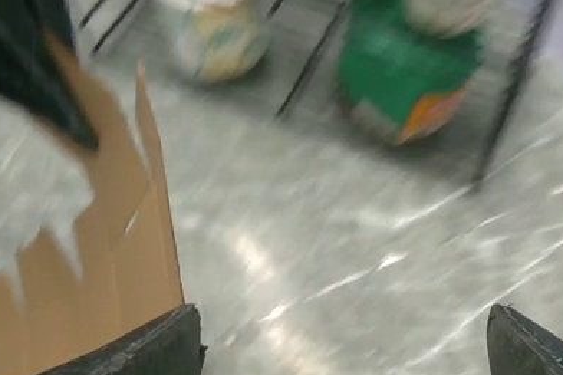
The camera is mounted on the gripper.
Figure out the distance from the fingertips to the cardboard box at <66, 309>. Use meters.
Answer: Distance is 0.31 meters.
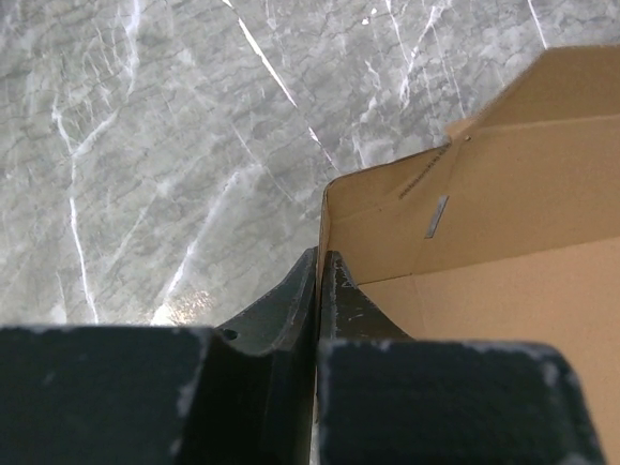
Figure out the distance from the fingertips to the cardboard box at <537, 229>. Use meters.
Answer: Distance is 0.12 meters.
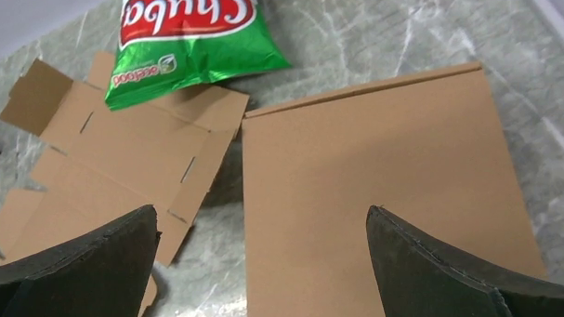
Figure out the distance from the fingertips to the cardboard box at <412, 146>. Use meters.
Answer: Distance is 0.15 meters.
